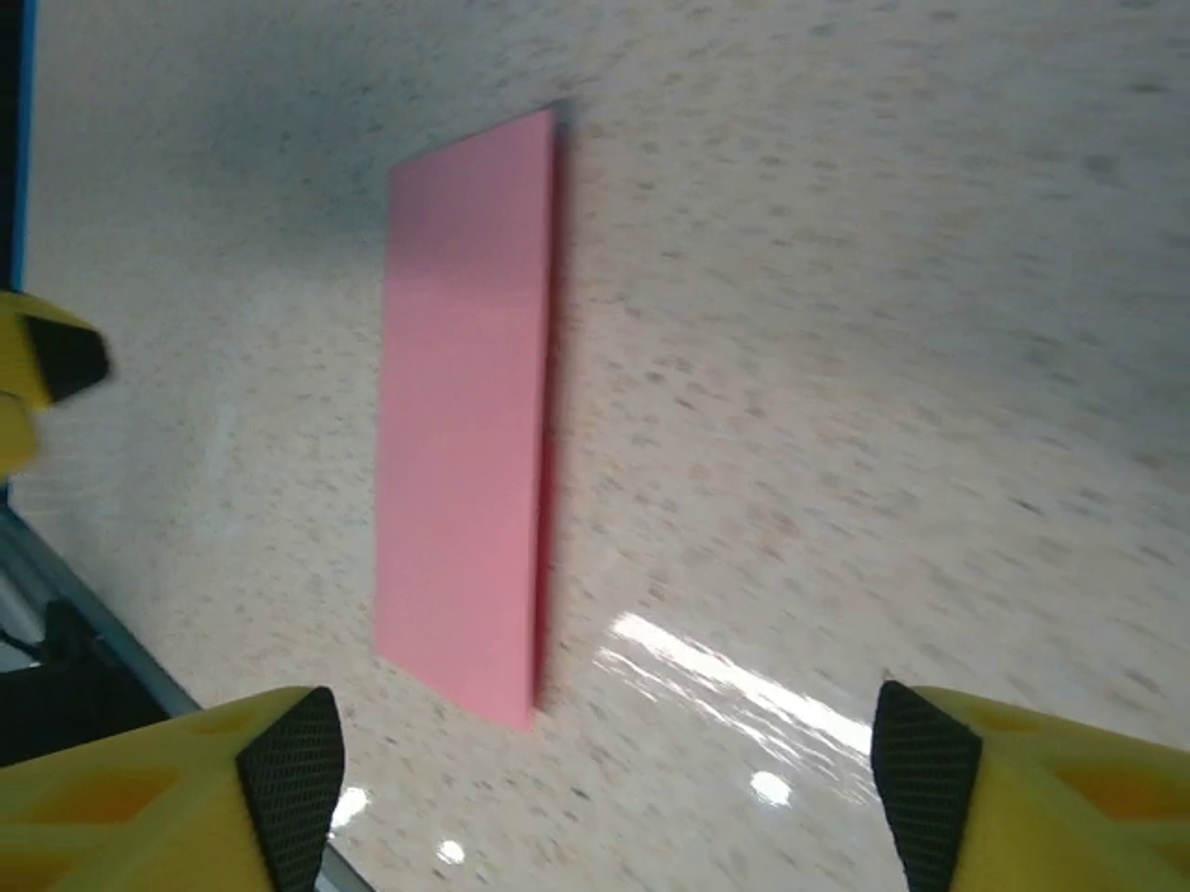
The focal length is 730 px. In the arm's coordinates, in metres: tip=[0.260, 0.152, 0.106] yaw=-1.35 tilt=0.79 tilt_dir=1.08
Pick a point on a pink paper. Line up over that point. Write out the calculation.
Pink paper: pixel (469, 212)
Spot straight below the gripper: (861, 604)
Error right in the image ≈ -0.133 m
Error up in the image ≈ 0.122 m
Image right, in the arm's axes = (cos(yaw), sin(yaw)) = (cos(-1.35), sin(-1.35)) = (0.219, -0.976)
Image up, in the arm's axes = (-sin(yaw), cos(yaw)) = (0.976, 0.219)
Move = error right * image right + error up * image up = -0.133 * (0.219, -0.976) + 0.122 * (0.976, 0.219) = (0.090, 0.157) m
New position = tip + move = (0.260, 0.152) + (0.090, 0.157) = (0.350, 0.309) m
Distance to move = sqrt(0.090^2 + 0.157^2) = 0.181 m
Already lined up (within 0.02 m)? 0.181 >= 0.02, so no
